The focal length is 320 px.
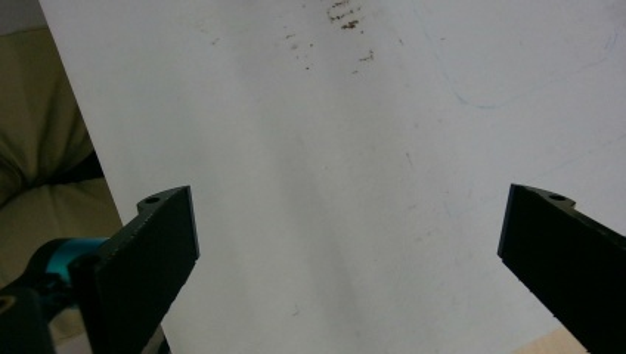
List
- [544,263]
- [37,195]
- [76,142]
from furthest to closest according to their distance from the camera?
[76,142], [37,195], [544,263]

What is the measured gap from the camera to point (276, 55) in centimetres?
27.7

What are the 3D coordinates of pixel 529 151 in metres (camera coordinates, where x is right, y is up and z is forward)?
(0.194, 0.023, 0.285)

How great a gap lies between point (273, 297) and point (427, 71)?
234mm

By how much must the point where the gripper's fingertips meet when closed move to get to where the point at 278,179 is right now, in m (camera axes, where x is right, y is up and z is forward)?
(-0.037, 0.004, 0.154)

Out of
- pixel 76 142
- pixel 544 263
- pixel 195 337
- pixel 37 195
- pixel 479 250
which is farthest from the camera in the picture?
pixel 76 142

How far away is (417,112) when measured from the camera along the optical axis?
281 millimetres

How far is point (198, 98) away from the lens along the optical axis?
0.269 meters

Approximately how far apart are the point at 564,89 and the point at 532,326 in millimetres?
214

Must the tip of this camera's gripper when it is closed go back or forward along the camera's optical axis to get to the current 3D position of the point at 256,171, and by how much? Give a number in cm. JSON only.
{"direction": "forward", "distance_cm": 15.4}

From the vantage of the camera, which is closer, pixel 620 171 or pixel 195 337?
pixel 195 337

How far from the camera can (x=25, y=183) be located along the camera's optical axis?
41.8 centimetres

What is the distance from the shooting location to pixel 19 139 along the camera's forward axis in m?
0.394

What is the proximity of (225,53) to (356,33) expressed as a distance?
0.382 ft

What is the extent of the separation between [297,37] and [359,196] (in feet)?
0.487

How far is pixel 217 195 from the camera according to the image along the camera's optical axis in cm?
26.2

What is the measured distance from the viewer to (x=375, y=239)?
268 mm

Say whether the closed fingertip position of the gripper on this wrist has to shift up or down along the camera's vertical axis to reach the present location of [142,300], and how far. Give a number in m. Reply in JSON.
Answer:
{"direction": "down", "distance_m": 0.021}

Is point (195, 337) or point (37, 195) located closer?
point (195, 337)

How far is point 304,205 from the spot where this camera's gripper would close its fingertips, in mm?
155

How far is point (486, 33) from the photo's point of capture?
0.961 ft

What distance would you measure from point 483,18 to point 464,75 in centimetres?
6.0

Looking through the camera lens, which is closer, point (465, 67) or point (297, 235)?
point (297, 235)

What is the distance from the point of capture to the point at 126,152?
26.0cm

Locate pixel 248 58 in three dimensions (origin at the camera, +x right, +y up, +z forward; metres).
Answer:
(-0.055, 0.102, 0.275)

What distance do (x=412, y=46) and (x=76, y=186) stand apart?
433mm

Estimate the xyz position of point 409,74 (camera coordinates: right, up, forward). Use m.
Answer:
(0.086, 0.090, 0.284)
